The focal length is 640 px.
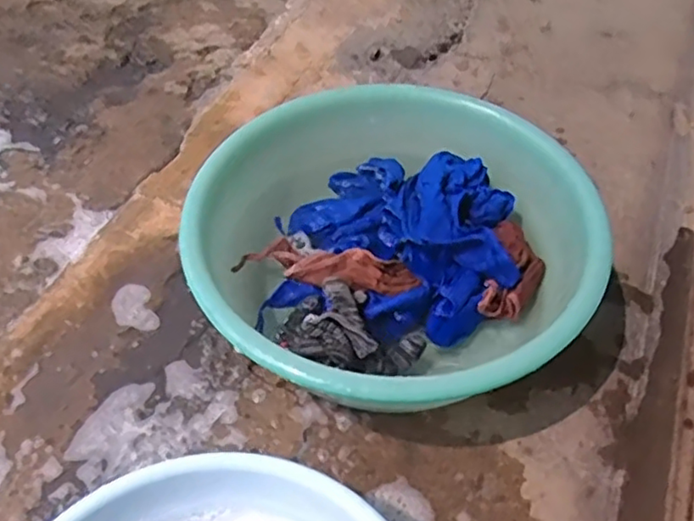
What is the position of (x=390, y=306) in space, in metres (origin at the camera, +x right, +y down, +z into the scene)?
(0.038, 0.040, 0.560)

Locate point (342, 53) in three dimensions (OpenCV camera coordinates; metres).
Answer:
(-0.007, -0.294, 0.916)

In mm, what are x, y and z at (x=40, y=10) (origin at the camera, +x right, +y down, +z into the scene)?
(-490, -399, 1028)

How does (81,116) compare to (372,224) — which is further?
(81,116)

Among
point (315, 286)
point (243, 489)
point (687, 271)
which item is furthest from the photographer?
point (687, 271)

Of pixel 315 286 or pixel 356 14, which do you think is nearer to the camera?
pixel 315 286

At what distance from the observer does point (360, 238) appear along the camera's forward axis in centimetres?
62.2

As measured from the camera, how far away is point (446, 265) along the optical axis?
60.0 cm

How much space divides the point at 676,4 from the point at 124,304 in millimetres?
929

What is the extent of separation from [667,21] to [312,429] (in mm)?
818

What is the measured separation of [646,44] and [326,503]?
0.827 meters

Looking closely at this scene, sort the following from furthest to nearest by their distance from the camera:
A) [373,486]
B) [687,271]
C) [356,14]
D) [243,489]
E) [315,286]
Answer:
[356,14], [687,271], [315,286], [373,486], [243,489]

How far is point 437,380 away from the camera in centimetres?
45.3

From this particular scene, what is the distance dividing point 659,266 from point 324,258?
361 millimetres

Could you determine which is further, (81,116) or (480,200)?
(81,116)

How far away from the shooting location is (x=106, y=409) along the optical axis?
56.7 cm

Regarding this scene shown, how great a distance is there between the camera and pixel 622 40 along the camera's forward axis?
0.924 m

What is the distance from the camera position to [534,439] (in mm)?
548

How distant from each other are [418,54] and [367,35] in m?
0.089

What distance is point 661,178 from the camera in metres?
0.749

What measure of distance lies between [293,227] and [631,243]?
36.0 cm

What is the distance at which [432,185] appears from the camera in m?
0.626

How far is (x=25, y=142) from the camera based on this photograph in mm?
823
